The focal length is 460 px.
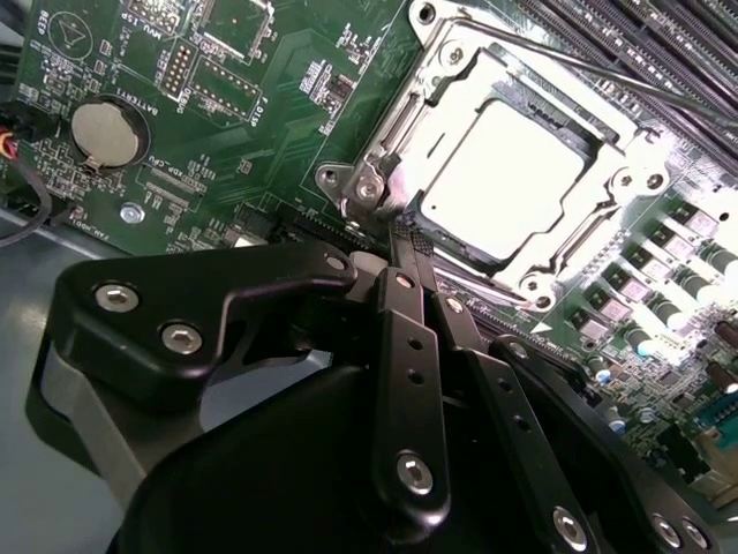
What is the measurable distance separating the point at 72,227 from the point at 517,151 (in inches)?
6.03

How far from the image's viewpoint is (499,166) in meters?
0.143

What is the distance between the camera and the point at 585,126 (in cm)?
13.7

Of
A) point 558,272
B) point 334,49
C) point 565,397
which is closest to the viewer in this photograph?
point 565,397

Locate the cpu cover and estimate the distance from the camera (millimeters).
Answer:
[456, 68], 130 millimeters

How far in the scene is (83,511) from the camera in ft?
0.782

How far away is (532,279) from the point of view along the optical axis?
164mm

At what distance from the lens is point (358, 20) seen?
13.0 cm

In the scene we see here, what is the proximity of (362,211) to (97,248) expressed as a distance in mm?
95

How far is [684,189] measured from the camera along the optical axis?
15.5 centimetres

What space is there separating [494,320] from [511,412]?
0.312 ft

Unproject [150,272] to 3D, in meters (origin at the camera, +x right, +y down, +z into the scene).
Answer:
(-0.039, 0.000, 0.082)

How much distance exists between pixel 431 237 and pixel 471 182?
25 millimetres

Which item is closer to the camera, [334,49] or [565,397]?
[565,397]

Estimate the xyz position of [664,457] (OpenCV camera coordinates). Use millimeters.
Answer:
(140, 87, 212)

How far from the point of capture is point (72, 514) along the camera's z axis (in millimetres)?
237

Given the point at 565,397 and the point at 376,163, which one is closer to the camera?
the point at 565,397

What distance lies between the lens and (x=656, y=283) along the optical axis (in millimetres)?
171
